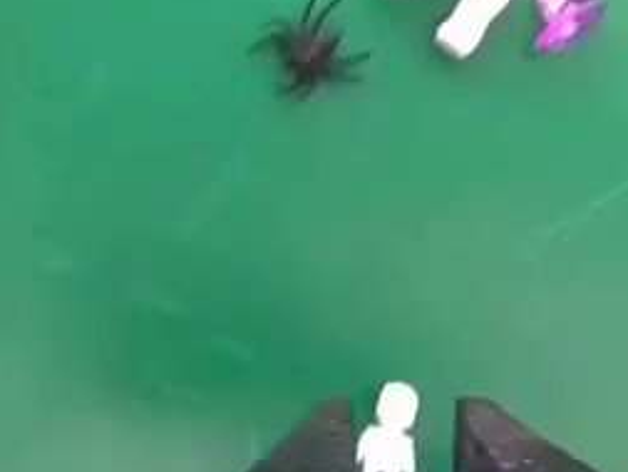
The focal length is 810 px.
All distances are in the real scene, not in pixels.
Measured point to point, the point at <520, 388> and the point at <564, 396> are 0.014 meters apart.
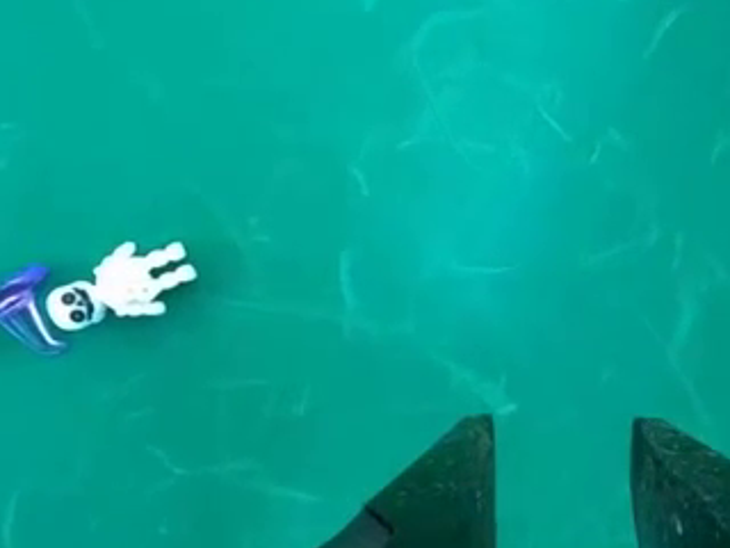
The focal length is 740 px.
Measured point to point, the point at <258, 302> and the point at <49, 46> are 0.082 meters apart.
